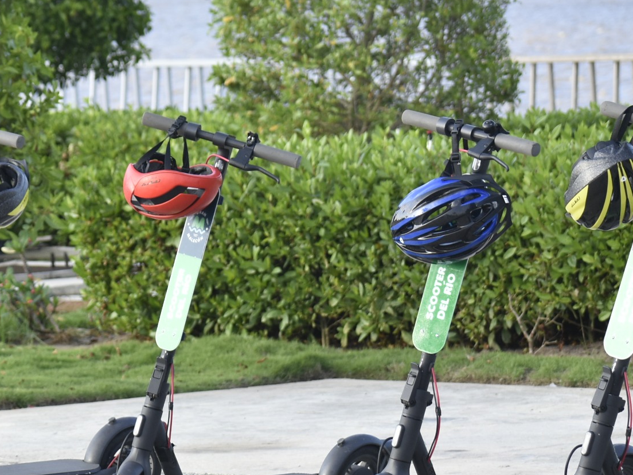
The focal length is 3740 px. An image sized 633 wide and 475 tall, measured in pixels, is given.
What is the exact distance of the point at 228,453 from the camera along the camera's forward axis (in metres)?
16.7

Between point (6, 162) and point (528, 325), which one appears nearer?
point (6, 162)

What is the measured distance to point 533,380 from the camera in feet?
66.6

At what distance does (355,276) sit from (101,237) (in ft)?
8.94

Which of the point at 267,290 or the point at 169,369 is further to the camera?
the point at 267,290

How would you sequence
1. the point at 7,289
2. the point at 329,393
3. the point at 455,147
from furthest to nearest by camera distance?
the point at 7,289 → the point at 329,393 → the point at 455,147

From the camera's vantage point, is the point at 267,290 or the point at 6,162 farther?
the point at 267,290

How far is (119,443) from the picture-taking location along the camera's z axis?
1446 centimetres

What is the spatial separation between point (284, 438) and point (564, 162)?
12.8 feet

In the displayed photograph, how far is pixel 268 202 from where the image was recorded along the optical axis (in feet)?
73.0

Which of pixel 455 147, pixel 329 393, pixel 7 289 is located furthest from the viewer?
pixel 7 289

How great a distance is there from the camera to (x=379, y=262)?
2181cm

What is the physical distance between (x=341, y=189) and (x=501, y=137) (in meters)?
9.74

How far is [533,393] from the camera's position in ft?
64.3

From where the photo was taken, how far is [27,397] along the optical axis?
20.0 meters

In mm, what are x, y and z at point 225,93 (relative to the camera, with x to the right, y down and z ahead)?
(-667, -1051, 27269)

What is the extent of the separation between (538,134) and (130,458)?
34.6ft

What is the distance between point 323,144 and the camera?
22.6 m

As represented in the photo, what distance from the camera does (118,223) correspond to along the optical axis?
23.8m

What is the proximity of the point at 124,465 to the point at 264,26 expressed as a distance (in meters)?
12.8

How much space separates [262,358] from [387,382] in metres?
1.16

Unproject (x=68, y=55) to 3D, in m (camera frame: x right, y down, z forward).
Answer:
(-2.40, -1.76, 36.19)

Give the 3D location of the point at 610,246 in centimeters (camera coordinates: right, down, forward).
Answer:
(157, 5, 2002)
